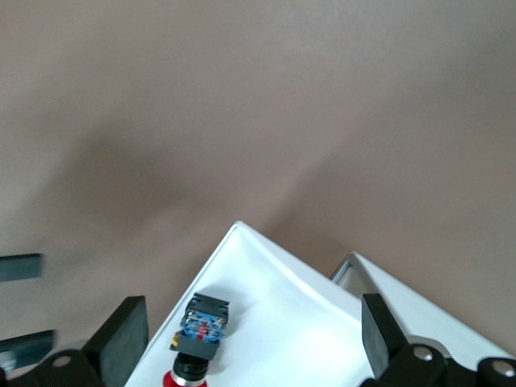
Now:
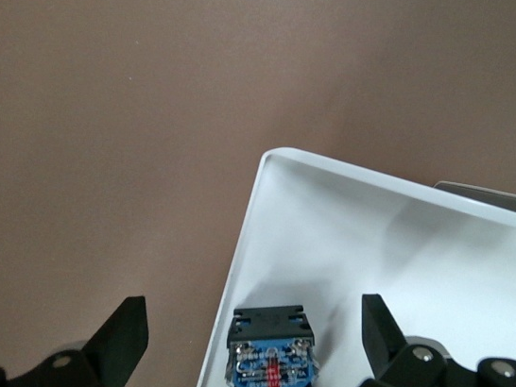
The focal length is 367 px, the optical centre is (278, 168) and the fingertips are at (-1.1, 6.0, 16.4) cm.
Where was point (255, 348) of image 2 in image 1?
[198, 315]
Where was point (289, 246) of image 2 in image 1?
[233, 271]
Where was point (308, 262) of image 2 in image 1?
[240, 282]
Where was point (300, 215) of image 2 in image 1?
[244, 260]
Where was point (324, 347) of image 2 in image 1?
[234, 325]
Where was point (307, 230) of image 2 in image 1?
[245, 265]
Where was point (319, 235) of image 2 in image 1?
[250, 269]
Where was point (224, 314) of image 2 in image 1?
[188, 294]
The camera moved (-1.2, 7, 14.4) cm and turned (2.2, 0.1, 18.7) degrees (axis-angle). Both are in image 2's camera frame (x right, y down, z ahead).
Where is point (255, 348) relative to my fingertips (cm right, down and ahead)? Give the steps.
Same point in image 1: (198, 315)
Lens distortion: small
With the camera's turn undone = (198, 315) rotated by (-2.2, -0.1, -18.7) degrees = (251, 350)
Disparity in x = 251 - 255 = -4 px, too small to triangulate
Depth by eye: about 14.0 cm
Right of the camera = (x - centre x) * depth / focal length = (255 - 278) * 14.0 / 367 = -0.9 cm
Down from the camera = (y - centre y) * depth / focal length = (348 - 168) * 14.0 / 367 = 6.9 cm
Offset = (right, down, depth) - fingertips = (-0.9, 6.9, 14.0) - (-1.1, 6.0, 16.4) = (0.2, 0.9, -2.4) cm
Between the fingers? yes
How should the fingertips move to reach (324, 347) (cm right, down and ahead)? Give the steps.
Same point in image 1: (234, 325)
Lens distortion: small
With the camera's turn undone = (234, 325) rotated by (-2.2, -0.1, -18.7) degrees = (288, 348)
Disparity in x = 288 - 324 = -36 px
Pixels from centre = 288 - 278 = 10 px
Depth = (focal length * move right - pixels from centre * move ahead) / disparity = (367 * (-1.2) - 10 * 14.4) / (-36) = (-440.4 - 144) / (-36) = -584.4 / (-36) = 16.2 cm
Right of the camera = (x - centre x) * depth / focal length = (324 - 278) * 16.2 / 367 = 2.0 cm
Down from the camera = (y - centre y) * depth / focal length = (347 - 168) * 16.2 / 367 = 7.9 cm
Offset = (right, down, depth) - fingertips = (2.0, 7.9, 16.2) - (-1.1, 6.0, 16.4) = (3.1, 1.9, -0.2) cm
Between the fingers? no
